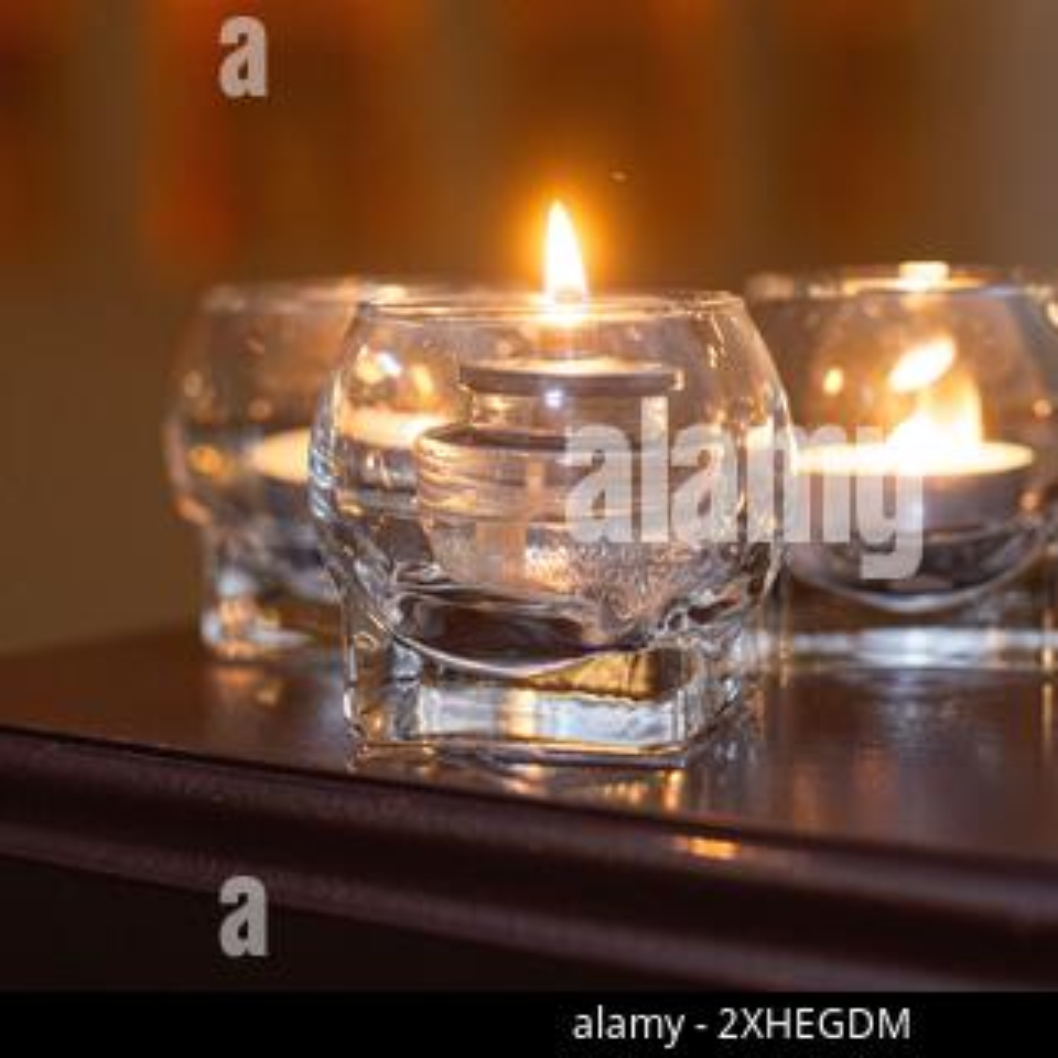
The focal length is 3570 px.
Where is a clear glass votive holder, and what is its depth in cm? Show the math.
Location: (550, 520)
Endpoints: (461, 748), (639, 295)
Apparent span = sqrt((639 - 461)^2 + (748 - 295)^2) = 487 px
True span ≈ 6.7 cm
Depth = focal length * true span / apparent span = 3570 * 6.7 / 487 = 49.1 cm
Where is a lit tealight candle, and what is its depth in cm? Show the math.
Location: (927, 454)
Endpoints: (801, 454), (1033, 451)
Apparent span = sqrt((1033 - 801)^2 + (454 - 451)^2) = 232 px
True span ≈ 3.6 cm
Depth = focal length * true span / apparent span = 3570 * 3.6 / 232 = 55.4 cm
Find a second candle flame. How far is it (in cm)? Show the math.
Location: (563, 259)
Endpoints: (557, 203), (567, 299)
Apparent span = sqrt((567 - 557)^2 + (299 - 203)^2) = 97 px
True span ≈ 1.4 cm
Depth = focal length * true span / apparent span = 3570 * 1.4 / 97 = 51.5 cm
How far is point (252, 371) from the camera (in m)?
0.595
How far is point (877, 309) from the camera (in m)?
0.571
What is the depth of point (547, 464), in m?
0.482
